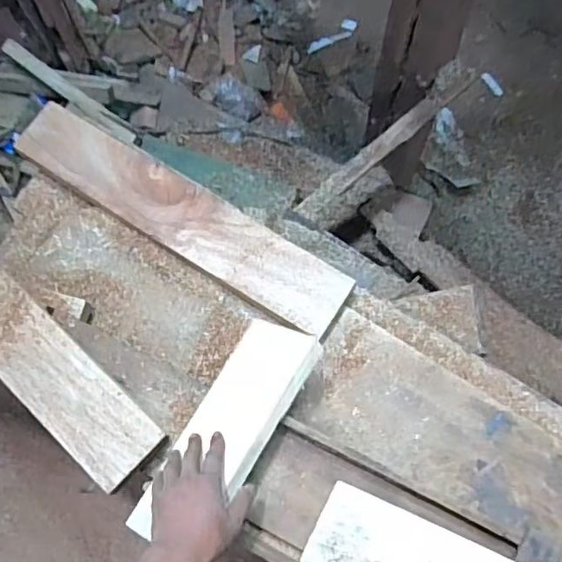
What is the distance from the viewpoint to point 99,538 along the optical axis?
1304 millimetres

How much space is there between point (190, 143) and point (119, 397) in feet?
2.925

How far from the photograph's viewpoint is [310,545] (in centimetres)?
66.0

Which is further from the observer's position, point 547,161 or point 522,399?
point 547,161

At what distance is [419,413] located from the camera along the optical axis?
2.610ft

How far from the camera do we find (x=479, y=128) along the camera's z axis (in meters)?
1.913

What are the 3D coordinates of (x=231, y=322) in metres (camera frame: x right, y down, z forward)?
(-0.075, 0.068, 0.862)

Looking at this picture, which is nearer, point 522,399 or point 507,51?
point 522,399

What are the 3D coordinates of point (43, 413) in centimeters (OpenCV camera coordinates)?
(-31.9, 18.0, 74.2)

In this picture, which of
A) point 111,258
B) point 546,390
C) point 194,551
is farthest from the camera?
point 546,390

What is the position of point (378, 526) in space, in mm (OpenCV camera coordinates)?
(115, 291, 651)

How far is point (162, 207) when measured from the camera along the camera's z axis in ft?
3.014

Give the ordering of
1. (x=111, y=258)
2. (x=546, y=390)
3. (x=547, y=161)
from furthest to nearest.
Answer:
(x=547, y=161), (x=546, y=390), (x=111, y=258)

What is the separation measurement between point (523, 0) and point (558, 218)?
80.6cm

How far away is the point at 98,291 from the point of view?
2.975 ft

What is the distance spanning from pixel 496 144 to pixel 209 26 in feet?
3.119

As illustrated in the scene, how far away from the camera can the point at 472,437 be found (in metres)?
0.779

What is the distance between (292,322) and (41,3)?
1085 mm

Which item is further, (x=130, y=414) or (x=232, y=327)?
(x=232, y=327)

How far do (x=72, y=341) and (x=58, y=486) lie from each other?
0.769 m

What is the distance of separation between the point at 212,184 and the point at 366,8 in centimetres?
99.8

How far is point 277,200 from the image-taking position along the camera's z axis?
1298mm

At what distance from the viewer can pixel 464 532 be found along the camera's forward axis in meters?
0.658
